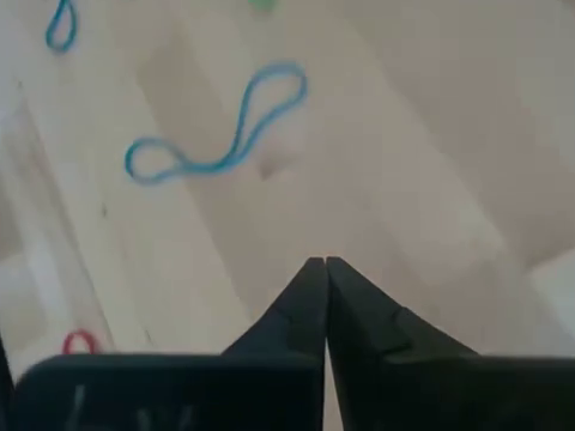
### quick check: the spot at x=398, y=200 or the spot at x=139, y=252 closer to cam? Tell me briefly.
The spot at x=398, y=200, by the look of it.

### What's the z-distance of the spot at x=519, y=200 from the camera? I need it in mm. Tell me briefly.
197 millimeters from the camera.

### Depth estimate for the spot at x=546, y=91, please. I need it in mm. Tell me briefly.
200 millimeters.

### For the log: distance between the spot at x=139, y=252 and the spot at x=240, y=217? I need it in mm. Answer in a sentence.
It's about 76 millimeters.

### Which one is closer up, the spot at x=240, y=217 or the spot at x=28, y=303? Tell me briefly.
Should be the spot at x=240, y=217.

